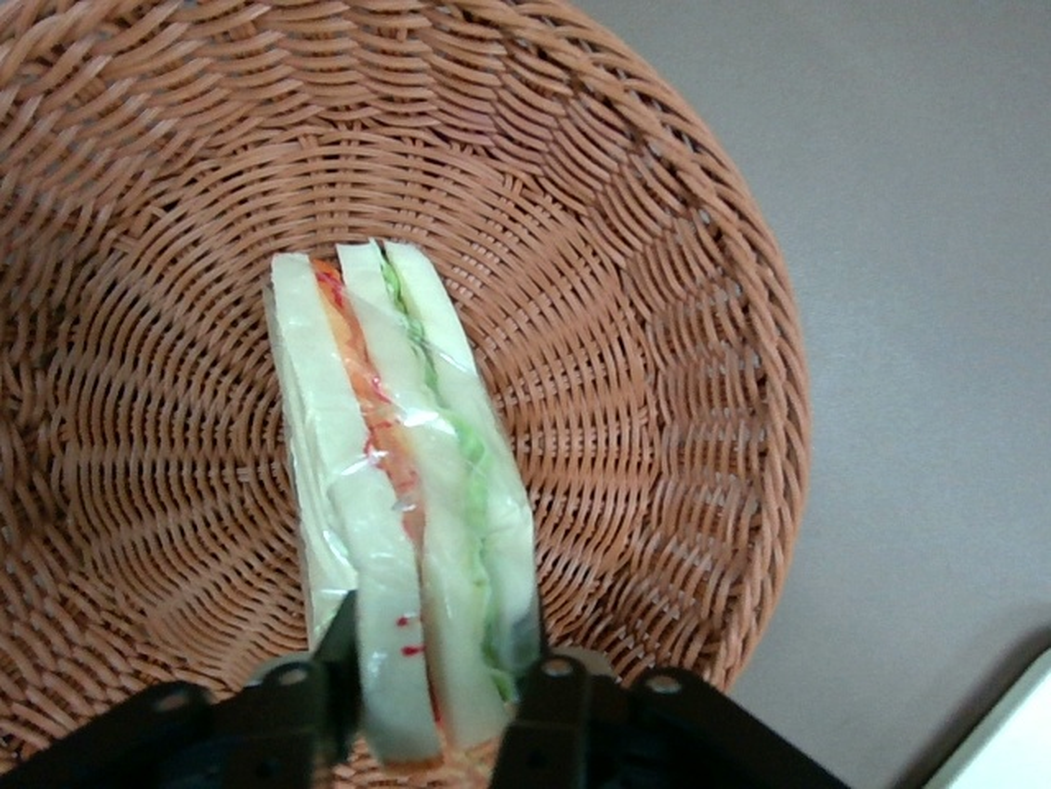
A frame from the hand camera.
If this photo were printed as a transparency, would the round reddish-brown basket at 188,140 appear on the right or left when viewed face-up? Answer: Left.
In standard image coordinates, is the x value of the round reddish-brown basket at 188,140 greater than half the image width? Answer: No.
